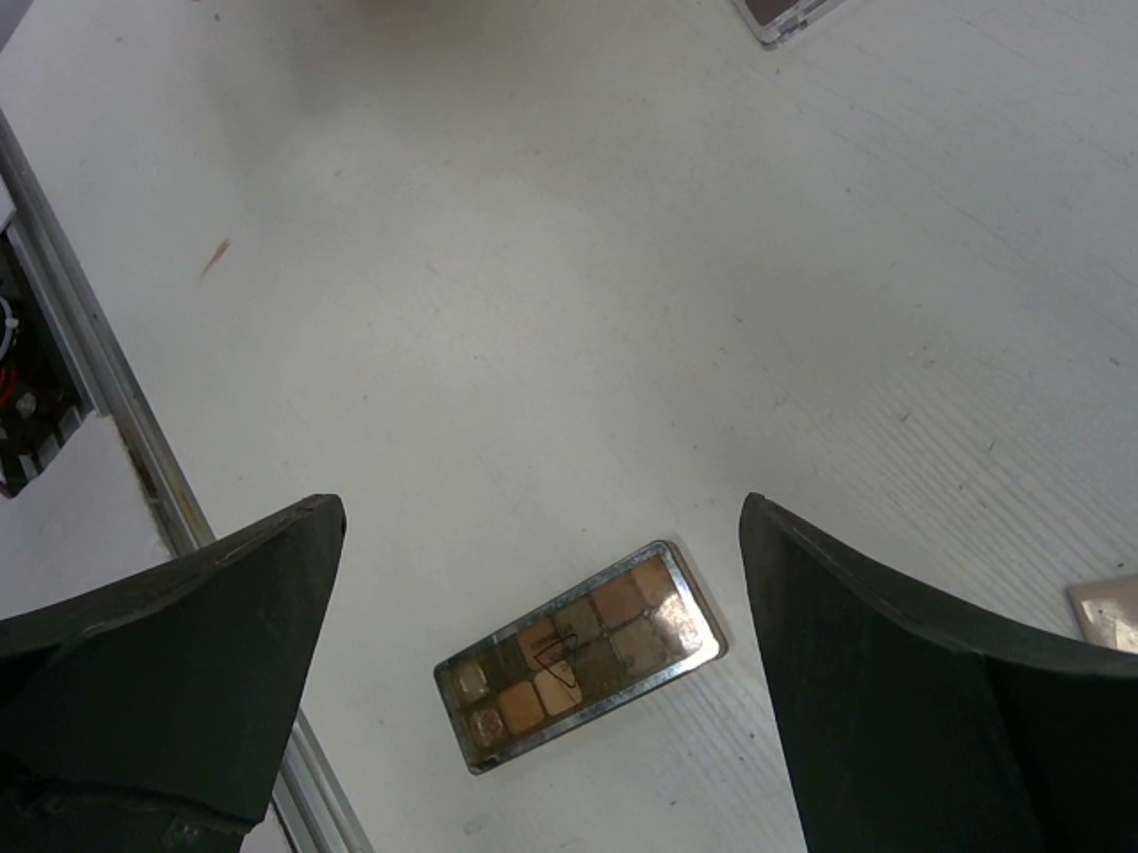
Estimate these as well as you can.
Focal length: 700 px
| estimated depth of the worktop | 35 centimetres |
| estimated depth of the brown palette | 30 centimetres |
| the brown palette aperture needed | 5 centimetres |
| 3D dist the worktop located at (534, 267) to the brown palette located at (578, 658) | 19 centimetres |
